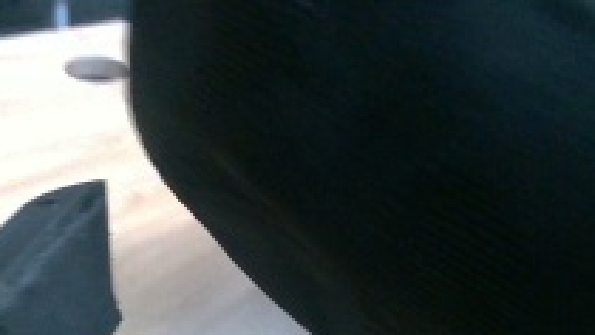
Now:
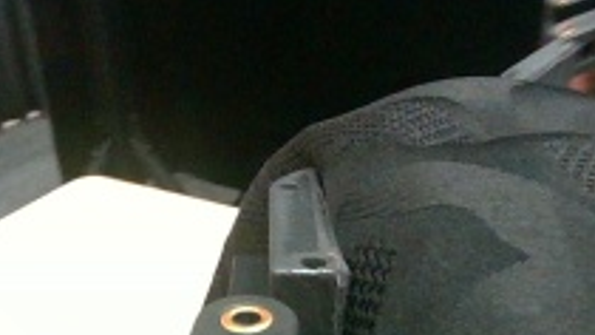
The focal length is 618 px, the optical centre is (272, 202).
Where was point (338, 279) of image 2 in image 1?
moved
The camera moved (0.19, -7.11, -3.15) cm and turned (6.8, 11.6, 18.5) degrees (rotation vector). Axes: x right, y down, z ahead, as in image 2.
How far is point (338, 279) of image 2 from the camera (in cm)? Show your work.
Same point in image 1: it moved, so can't triangulate
Estimated depth ≈ 7.8 cm
